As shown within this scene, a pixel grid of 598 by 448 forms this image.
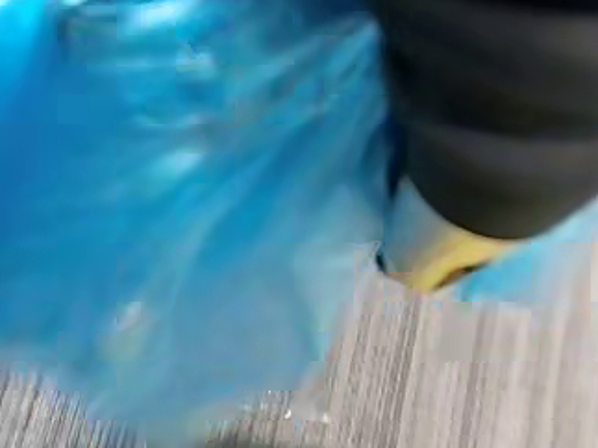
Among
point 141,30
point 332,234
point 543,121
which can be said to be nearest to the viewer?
point 543,121

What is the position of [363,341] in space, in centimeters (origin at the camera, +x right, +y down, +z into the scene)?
(7.9, 14.0, 66.5)

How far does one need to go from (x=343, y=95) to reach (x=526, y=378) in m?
0.782

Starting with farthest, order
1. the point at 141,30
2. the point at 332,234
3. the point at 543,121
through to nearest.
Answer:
the point at 332,234
the point at 141,30
the point at 543,121

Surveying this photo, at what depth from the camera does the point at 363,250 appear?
109mm

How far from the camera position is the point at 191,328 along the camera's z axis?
0.355 feet

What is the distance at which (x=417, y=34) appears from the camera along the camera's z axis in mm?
62

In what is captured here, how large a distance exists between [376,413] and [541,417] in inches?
10.54

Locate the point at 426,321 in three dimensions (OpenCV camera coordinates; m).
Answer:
(0.163, 0.123, 0.705)

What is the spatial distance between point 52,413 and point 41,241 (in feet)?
1.624

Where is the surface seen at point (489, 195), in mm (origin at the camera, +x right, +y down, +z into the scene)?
(24, -4, 71)

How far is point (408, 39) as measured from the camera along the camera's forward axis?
0.064 meters

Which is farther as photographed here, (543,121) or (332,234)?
(332,234)

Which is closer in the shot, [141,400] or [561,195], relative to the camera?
[561,195]

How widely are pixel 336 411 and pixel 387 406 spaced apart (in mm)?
71

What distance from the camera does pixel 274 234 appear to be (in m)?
0.102

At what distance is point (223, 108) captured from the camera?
87 millimetres

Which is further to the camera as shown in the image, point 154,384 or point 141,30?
point 154,384

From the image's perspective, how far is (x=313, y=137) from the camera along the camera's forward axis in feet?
0.302

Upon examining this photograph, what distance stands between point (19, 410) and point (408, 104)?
0.546m

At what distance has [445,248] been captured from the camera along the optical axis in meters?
0.091

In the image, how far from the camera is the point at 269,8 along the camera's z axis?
7.7 centimetres

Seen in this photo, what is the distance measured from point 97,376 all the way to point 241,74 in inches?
2.32
